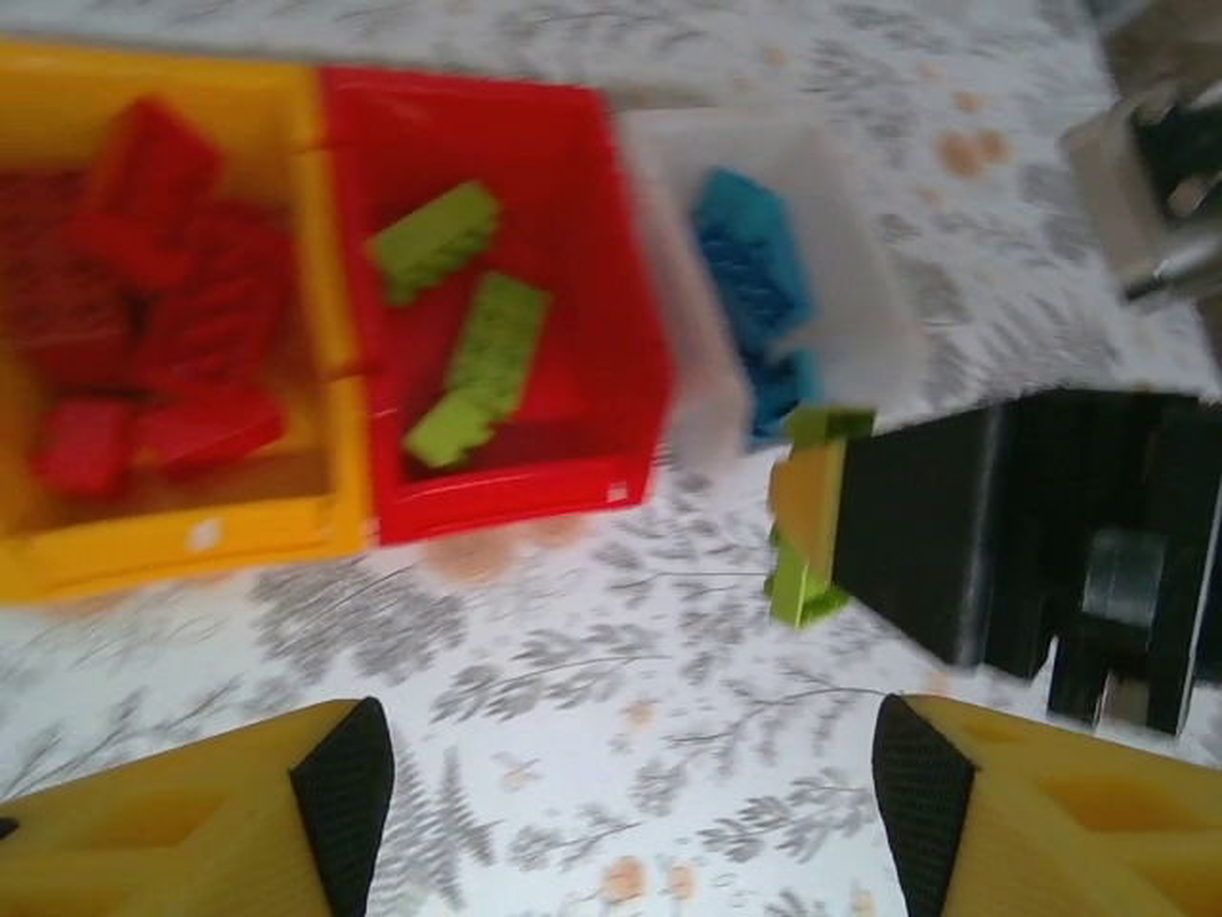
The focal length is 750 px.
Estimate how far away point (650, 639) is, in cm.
35.2
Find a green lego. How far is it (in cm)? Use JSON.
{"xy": [434, 239], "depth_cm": 32.6}
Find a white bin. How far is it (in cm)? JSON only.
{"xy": [863, 335], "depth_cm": 37.6}
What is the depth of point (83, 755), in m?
0.263
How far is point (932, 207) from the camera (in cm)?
50.6
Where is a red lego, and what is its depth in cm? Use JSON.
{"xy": [83, 459], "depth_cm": 25.7}
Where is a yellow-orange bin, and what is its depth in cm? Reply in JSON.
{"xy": [291, 505], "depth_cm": 26.7}
